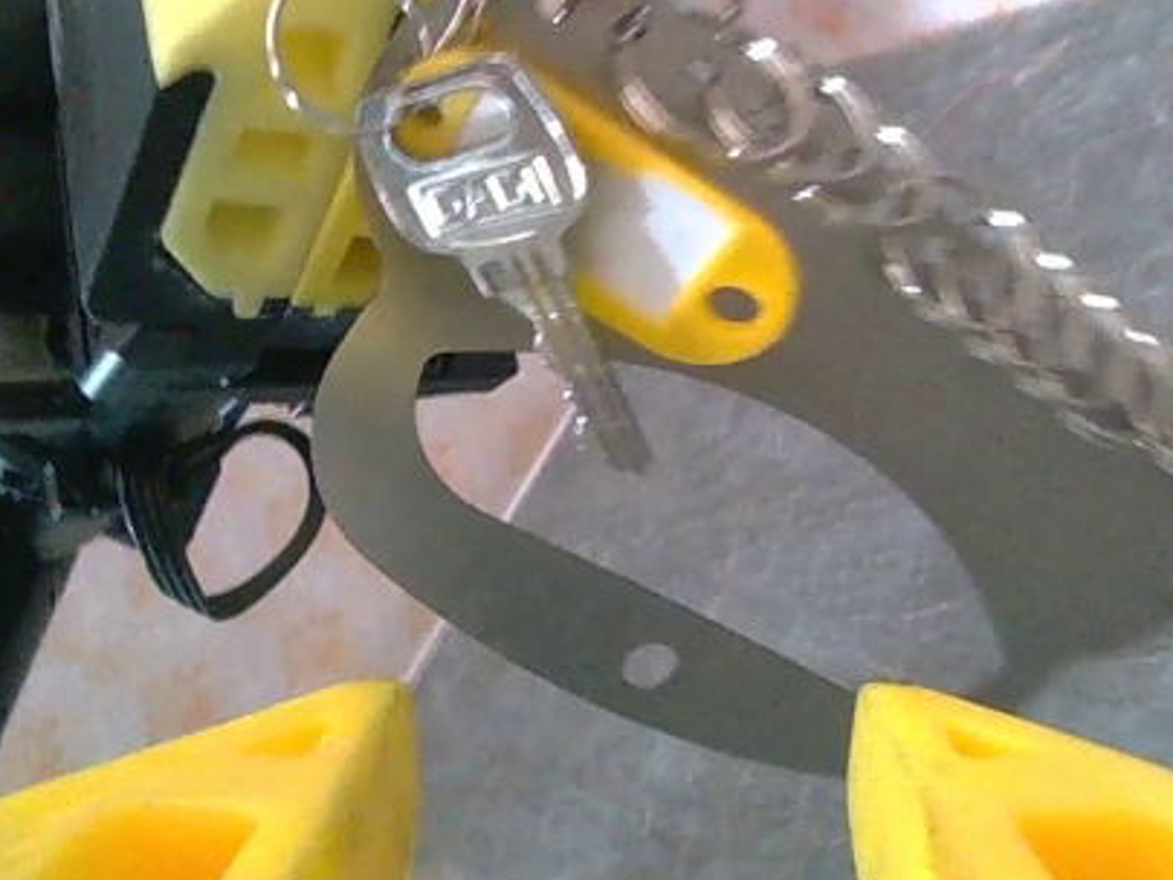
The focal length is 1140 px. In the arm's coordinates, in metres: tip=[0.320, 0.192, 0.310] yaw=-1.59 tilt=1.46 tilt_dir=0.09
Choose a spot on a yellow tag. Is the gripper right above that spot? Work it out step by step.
Yellow tag: at (682, 267)
Going straight down, the gripper lands: below the picture
Error right in the picture ≈ 0.011 m
Error up in the picture ≈ 0.055 m
Picture right, in the arm's axes = (cos(yaw), sin(yaw)) = (cos(-1.59), sin(-1.59)) = (-0.019, -1.000)
Picture up, in the arm's axes = (-sin(yaw), cos(yaw)) = (1.000, -0.019)
Move = error right × picture right + error up × picture up = 0.011 × (-0.019, -1.000) + 0.055 × (1.000, -0.019) = (0.055, -0.012) m
New position = tip + move = (0.320, 0.192) + (0.055, -0.012) = (0.375, 0.180) m
Distance to move = √(0.055² + (-0.012)²) = 0.056 m
Lined up (within 0.02 m)? 0.056 ≥ 0.02, so no
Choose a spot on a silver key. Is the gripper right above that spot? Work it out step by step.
Silver key: at (473, 180)
Going straight down, the gripper lands: below the picture
Error right in the picture ≈ 0.002 m
Error up in the picture ≈ 0.054 m
Picture right, in the arm's axes = (cos(yaw), sin(yaw)) = (cos(-1.59), sin(-1.59)) = (-0.019, -1.000)
Picture up, in the arm's axes = (-sin(yaw), cos(yaw)) = (1.000, -0.019)
Move = error right × picture right + error up × picture up = 0.002 × (-0.019, -1.000) + 0.054 × (1.000, -0.019) = (0.054, -0.003) m
New position = tip + move = (0.320, 0.192) + (0.054, -0.003) = (0.374, 0.189) m
Distance to move = √(0.054² + (-0.003)²) = 0.054 m
Lined up (within 0.02 m)? 0.054 ≥ 0.02, so no
